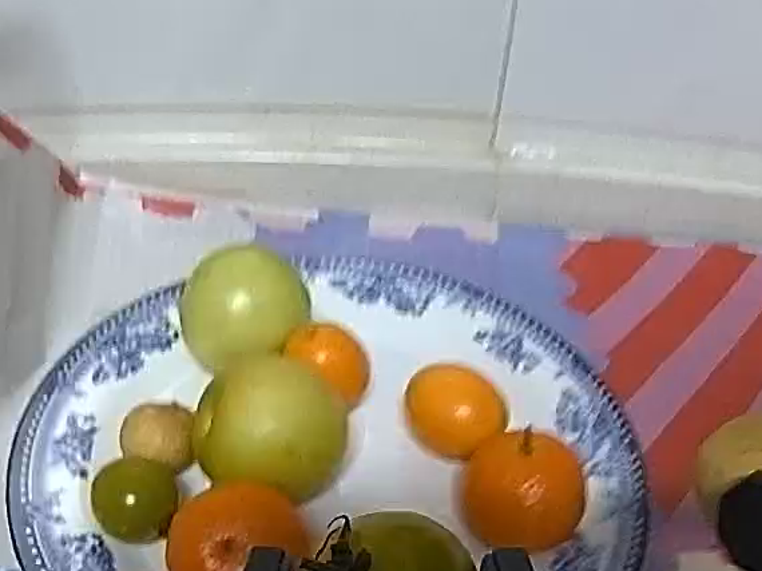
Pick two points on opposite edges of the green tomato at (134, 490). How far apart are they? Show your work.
Physical size ≈ 2.6 cm
Edges: (126, 542), (140, 459)
Apparent size = sqrt((140 - 126)^2 + (542 - 459)^2) = 84 px
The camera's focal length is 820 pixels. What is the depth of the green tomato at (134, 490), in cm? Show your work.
Distance = focal length * physical size / apparent size = 820 * 2.6 / 84 = 25.4 cm
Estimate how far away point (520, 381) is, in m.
0.317
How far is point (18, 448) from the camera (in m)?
0.260
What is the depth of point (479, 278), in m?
0.373
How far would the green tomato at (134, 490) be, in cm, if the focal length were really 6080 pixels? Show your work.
Distance = focal length * physical size / apparent size = 6080 * 2.6 / 84 = 188.2 cm
